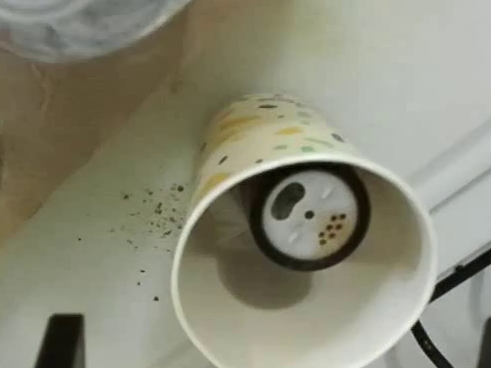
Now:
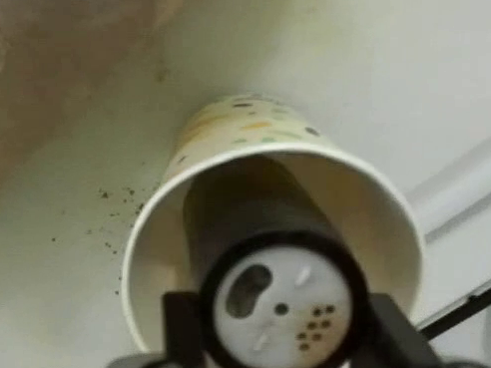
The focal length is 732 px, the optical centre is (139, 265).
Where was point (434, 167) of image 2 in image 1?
[425, 157]
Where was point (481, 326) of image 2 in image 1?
[468, 293]
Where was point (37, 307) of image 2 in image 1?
[66, 300]
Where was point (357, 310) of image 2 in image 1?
moved
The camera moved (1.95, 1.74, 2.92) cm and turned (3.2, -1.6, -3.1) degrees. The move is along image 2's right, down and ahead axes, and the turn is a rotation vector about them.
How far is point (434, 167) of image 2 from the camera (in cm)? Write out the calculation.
Same point in image 1: (425, 157)
Lens distortion: small
Corrected for the turn = (425, 157) rotated by (-3.2, 1.6, 3.1) degrees = (451, 214)
Shift in y = 214 - 167 = 47 px
Pixels from centre = 214 - 265 = -51 px
Depth = (focal length * move down - pixels from centre * move ahead) / shift = (732 * 1.74 - (-51) * 2.92) / 47 = (1273.68 - (-148.92)) / 47 = 1422.6 / 47 = 30.3 cm
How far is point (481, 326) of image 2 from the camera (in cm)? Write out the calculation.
Same point in image 1: (468, 293)
Lens distortion: small
Corrected for the turn = (468, 293) rotated by (-3.2, 1.6, 3.1) degrees = (491, 353)
Shift in y = 353 - 326 = 27 px
Pixels from centre = 353 - 265 = 88 px
Depth = (focal length * move down - pixels from centre * move ahead) / shift = (732 * 1.74 - 88 * 2.92) / 27 = (1273.68 - 256.96) / 27 = 1016.72 / 27 = 37.7 cm
